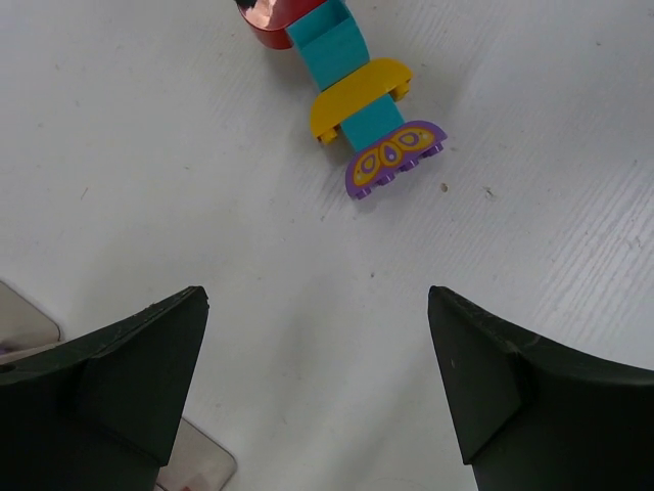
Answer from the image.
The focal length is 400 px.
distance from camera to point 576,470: 64 mm
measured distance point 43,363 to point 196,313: 62 mm
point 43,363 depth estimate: 79 mm
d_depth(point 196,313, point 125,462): 48 mm
